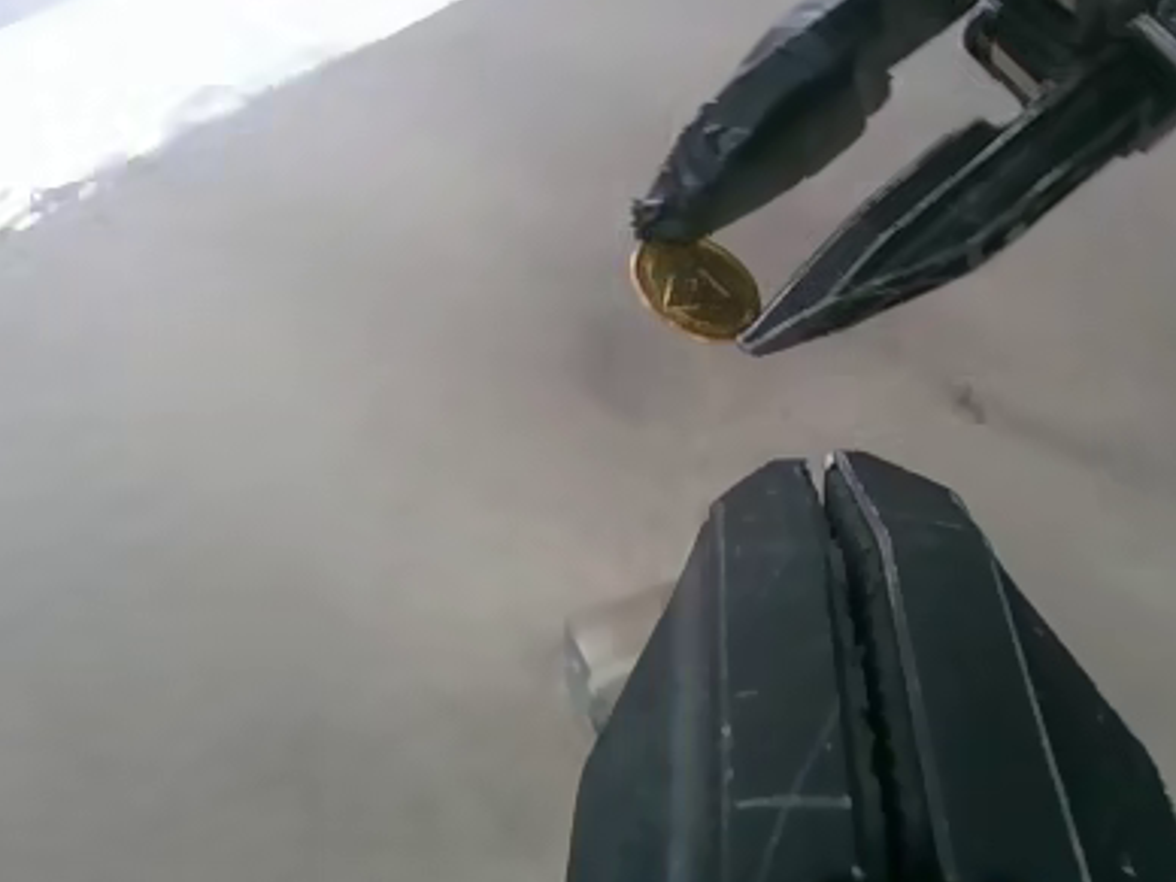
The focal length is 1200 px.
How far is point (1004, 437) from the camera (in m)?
0.22
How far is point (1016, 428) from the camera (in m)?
0.22
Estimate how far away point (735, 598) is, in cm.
7.2
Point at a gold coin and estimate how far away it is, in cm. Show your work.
Location: (698, 289)
Edge pixels: (642, 243), (746, 326)
Size in pixels = √((746 − 642)² + (326 − 243)²) = 133 px
True size ≈ 2.2 cm
Distance = focal length × true size / size in pixels = 1200 × 2.2 / 133 = 19.8 cm
